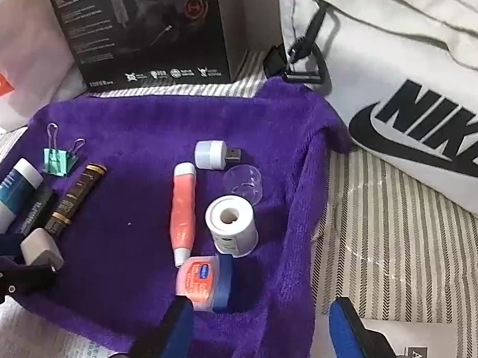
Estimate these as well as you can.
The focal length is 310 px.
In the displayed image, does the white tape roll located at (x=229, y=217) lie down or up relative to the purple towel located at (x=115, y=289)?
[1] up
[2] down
1

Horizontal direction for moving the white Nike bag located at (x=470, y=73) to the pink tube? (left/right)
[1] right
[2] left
2

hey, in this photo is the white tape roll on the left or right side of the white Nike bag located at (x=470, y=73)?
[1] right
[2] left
2

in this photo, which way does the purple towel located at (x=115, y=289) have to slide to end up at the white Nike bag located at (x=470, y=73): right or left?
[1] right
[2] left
1

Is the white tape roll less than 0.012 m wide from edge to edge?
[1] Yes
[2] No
2

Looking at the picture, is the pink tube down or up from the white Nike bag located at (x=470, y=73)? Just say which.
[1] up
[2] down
2

